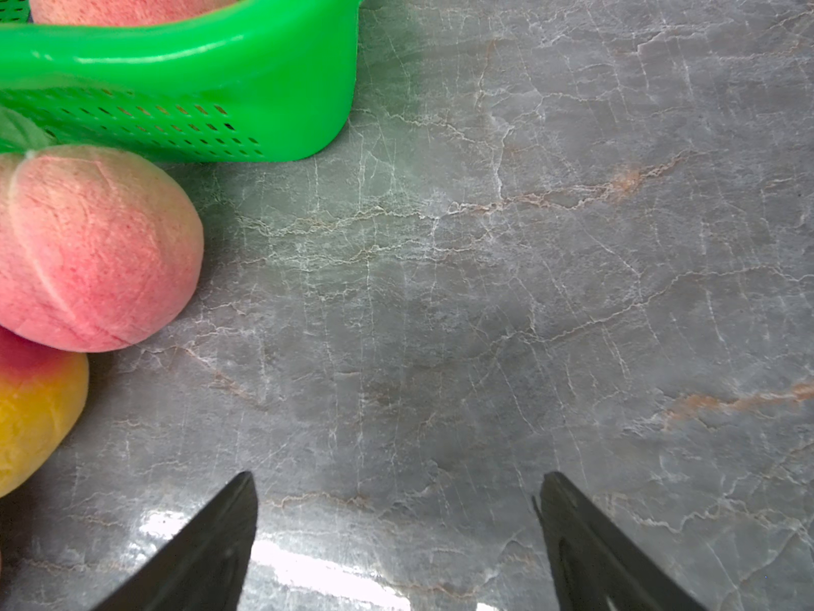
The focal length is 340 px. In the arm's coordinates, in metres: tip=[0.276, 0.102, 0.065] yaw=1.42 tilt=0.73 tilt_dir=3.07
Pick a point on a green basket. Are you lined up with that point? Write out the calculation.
Green basket: at (175, 113)
Where the gripper would land if lowered straight down: (403, 459)
Offset right in the picture ≈ -0.086 m
Offset up in the picture ≈ 0.120 m
Picture right, in the arm's axes = (cos(yaw), sin(yaw)) = (cos(1.42), sin(1.42)) = (0.150, 0.989)
Picture up, in the arm's axes = (-sin(yaw), cos(yaw)) = (-0.989, 0.150)
Move = offset right · picture right + offset up · picture up = -0.086 · (0.150, 0.989) + 0.120 · (-0.989, 0.150) = (-0.132, -0.067) m
New position = tip + move = (0.276, 0.102) + (-0.132, -0.067) = (0.144, 0.035) m
Distance to move = √((-0.132)² + (-0.067)²) = 0.148 m
Lined up (within 0.02 m)? 0.148 ≥ 0.02, so no
